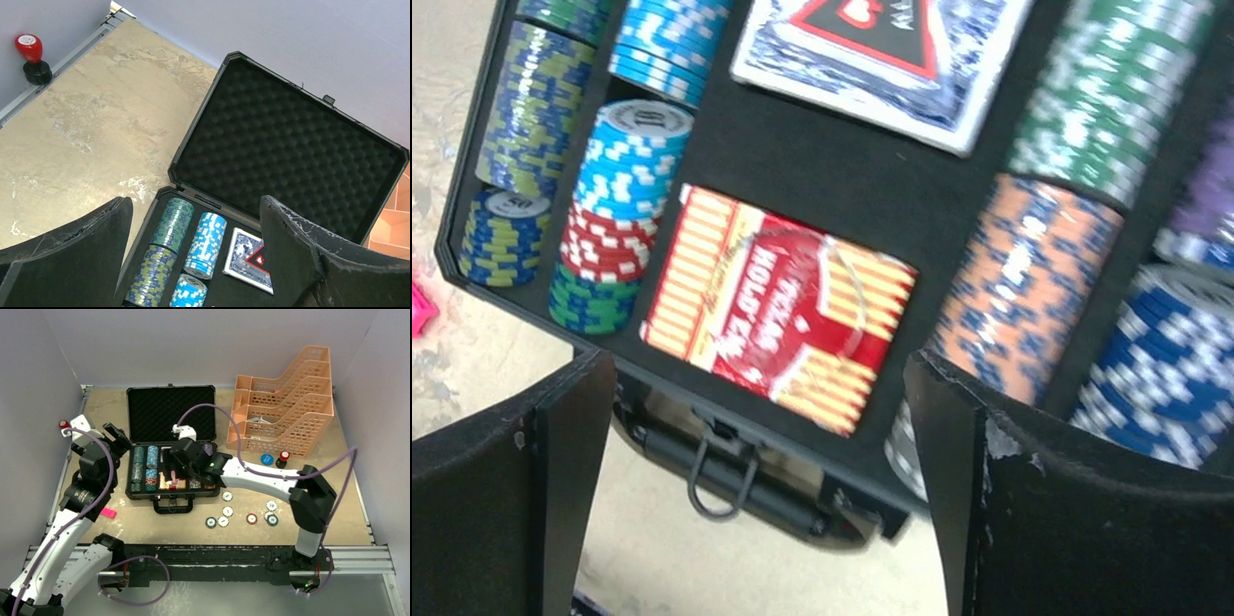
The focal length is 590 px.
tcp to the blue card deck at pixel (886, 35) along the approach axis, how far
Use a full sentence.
Moving straight along its axis, the tool tip reaches the level of the blue card deck at pixel (886, 35) after 0.111 m.
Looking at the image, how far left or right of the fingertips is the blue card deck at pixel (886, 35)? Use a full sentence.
The sideways correction needed to align the end effector with the blue card deck at pixel (886, 35) is 0.042 m right.
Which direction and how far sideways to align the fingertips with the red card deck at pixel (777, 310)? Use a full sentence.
Centering the tool tip on the red card deck at pixel (777, 310) calls for a sideways translation of 0.006 m right.
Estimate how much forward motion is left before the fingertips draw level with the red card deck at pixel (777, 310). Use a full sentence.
Measured along the approach axis, the fingertips are short of the red card deck at pixel (777, 310) by 0.050 m.
